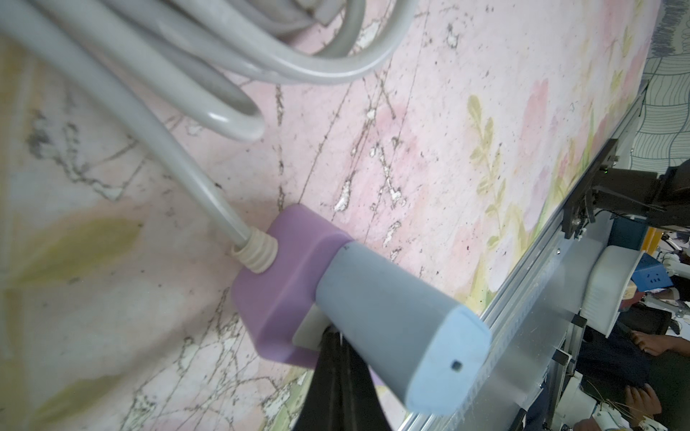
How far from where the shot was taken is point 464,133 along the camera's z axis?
0.548 ft

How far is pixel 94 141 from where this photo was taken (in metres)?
0.07

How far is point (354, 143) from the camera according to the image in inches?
4.60

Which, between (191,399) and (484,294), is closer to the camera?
(191,399)

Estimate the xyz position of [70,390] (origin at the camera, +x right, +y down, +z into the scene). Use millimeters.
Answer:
(-86, 54, 77)

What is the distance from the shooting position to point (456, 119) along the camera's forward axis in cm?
15.8

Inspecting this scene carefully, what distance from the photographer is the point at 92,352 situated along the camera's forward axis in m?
0.08

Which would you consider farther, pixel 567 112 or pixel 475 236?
pixel 567 112

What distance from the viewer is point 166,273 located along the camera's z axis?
85mm

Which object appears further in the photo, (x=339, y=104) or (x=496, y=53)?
(x=496, y=53)

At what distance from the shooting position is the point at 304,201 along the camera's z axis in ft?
0.36

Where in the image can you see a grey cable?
[186,167]

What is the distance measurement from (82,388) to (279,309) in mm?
67

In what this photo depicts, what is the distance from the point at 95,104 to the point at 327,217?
3.37 inches

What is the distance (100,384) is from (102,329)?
2.0 cm

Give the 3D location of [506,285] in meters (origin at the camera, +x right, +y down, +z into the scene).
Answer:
(0.205, 0.087, 0.297)

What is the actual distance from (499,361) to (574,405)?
28.00 inches

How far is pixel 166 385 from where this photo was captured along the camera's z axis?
0.09m
